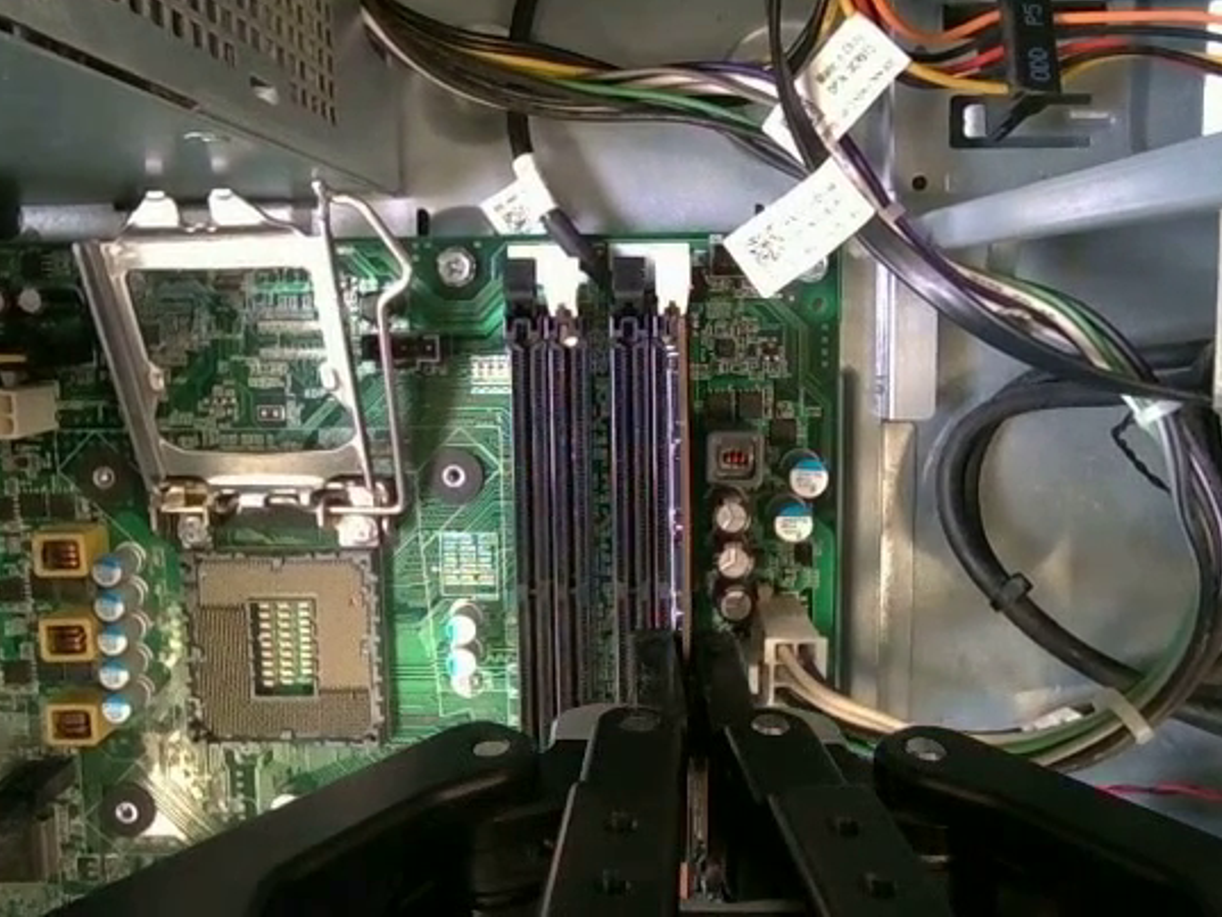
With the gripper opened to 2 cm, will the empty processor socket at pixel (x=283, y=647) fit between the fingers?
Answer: no
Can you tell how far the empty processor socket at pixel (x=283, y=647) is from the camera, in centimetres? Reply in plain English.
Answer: Along the camera's viewing axis, the empty processor socket at pixel (x=283, y=647) is 19.2 cm out.
